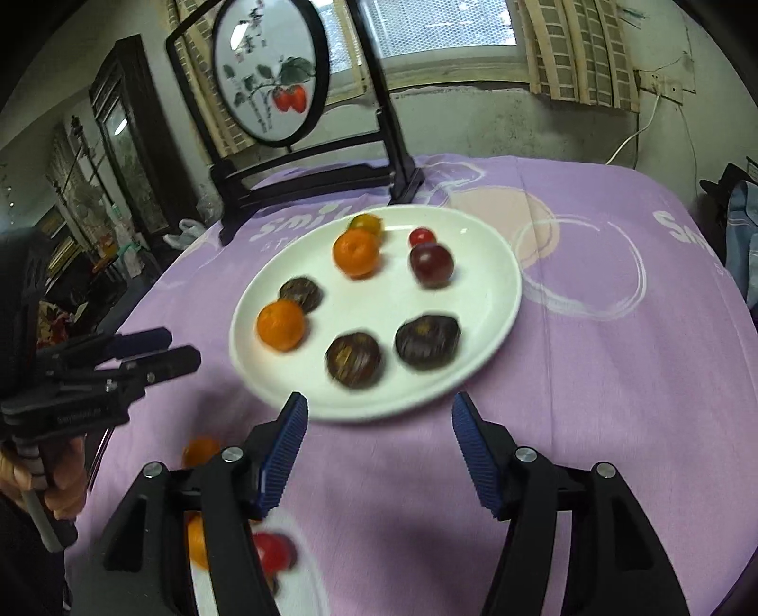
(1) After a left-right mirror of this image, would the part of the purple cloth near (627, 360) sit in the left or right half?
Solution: left
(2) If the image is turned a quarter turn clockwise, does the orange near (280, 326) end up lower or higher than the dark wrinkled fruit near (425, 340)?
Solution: higher
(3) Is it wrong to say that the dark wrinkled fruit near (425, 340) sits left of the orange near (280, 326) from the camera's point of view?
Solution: yes
